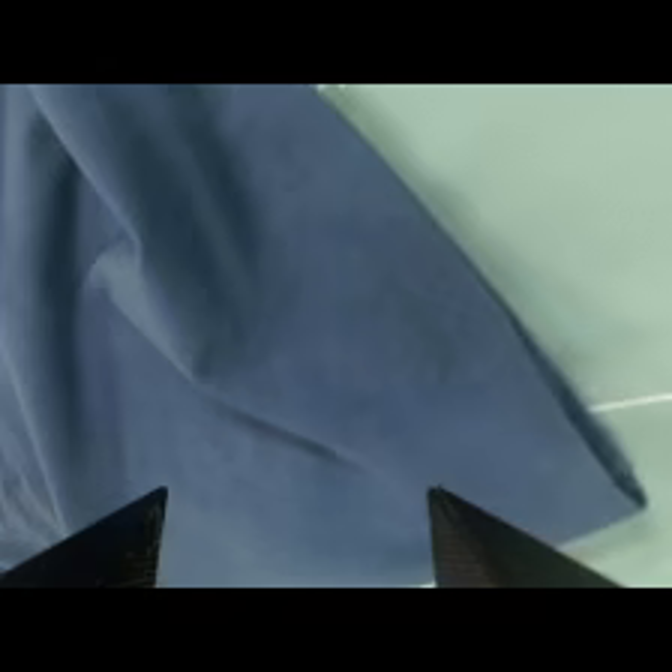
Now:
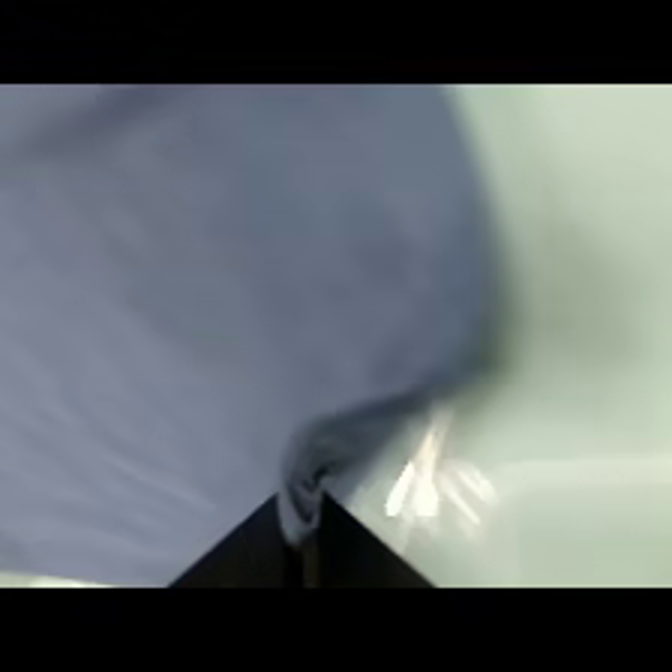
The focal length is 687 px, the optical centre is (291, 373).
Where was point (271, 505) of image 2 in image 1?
on the gripper
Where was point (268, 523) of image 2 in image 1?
on the gripper
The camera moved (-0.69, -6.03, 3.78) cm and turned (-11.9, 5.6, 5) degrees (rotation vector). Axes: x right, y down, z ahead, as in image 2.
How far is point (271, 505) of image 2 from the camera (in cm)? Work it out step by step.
Same point in image 1: it moves with the camera, so can't triangulate
Estimated depth ≈ 17.8 cm
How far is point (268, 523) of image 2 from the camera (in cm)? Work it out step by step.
Same point in image 1: it moves with the camera, so can't triangulate
Estimated depth ≈ 16.5 cm
